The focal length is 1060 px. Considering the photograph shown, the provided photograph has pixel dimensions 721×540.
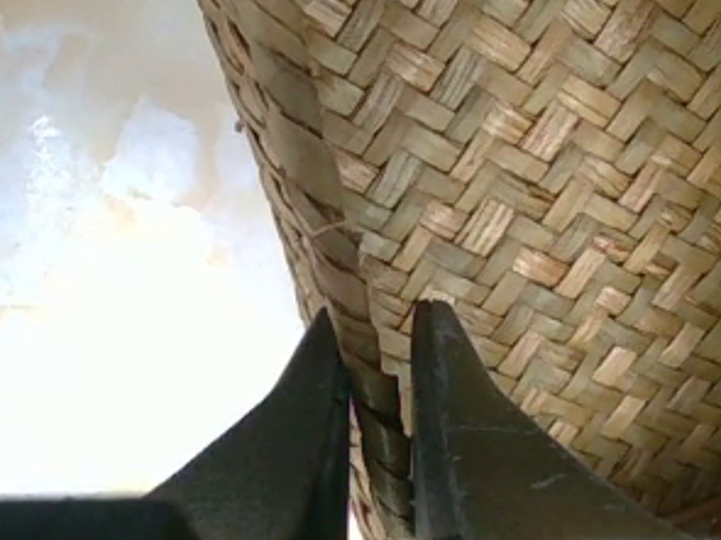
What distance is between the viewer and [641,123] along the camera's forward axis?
7.19 inches

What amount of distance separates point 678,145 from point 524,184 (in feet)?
0.096

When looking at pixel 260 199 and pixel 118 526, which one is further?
pixel 260 199

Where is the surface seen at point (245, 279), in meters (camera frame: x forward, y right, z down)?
(0.185, -0.020, 0.001)

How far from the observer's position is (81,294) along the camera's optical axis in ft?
0.586

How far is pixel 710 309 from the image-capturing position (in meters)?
0.211

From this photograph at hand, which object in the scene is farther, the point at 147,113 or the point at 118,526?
the point at 147,113

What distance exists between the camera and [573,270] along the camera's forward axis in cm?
19.7

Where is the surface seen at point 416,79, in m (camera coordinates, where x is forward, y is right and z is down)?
(0.169, 0.009, -0.031)

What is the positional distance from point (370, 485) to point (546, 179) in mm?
68

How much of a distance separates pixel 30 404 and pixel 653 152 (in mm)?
119

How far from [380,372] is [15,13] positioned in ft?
0.241

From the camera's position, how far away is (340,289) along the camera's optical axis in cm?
12.7

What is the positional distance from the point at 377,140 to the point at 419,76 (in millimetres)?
13

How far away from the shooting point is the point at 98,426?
195mm

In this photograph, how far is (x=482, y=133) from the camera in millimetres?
177

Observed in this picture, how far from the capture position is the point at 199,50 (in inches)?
6.28

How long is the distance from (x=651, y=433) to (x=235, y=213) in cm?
10.6

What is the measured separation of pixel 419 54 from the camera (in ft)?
0.546

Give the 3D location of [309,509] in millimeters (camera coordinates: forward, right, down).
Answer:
(82, -4, 18)
